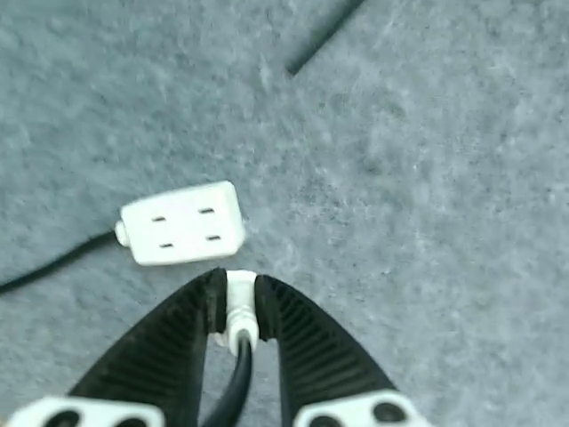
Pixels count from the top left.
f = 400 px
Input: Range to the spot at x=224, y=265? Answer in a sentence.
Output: From where the picture was taken, the spot at x=224, y=265 is about 21 centimetres away.
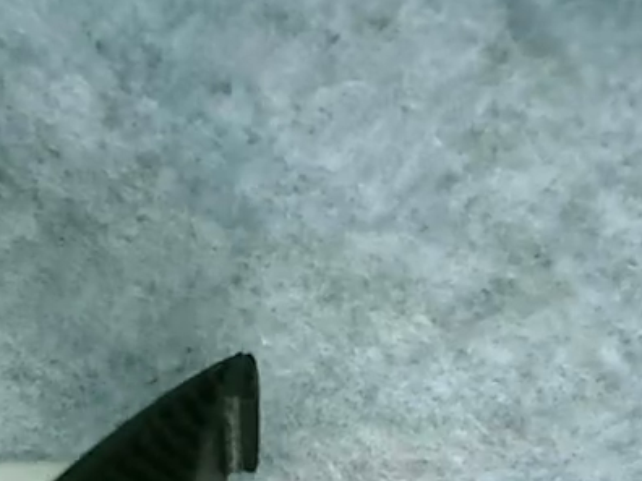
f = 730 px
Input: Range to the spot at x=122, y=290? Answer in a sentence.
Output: From where the picture was taken, the spot at x=122, y=290 is about 15 centimetres away.
